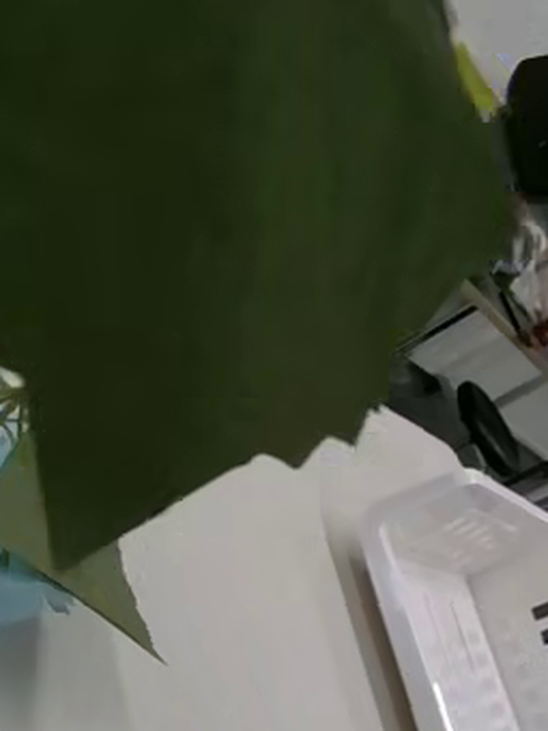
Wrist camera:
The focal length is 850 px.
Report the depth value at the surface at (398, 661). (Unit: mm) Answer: Roughly 616 mm from the viewpoint.
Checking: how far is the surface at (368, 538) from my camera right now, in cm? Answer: 66.4 cm or so.
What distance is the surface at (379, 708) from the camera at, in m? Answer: Roughly 0.593 m from the viewpoint.
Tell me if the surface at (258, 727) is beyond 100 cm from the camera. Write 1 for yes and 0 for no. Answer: 0
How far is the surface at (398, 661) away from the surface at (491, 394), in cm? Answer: Around 371.9 cm, point to point.
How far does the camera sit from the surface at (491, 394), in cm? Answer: 420.1 cm or so.
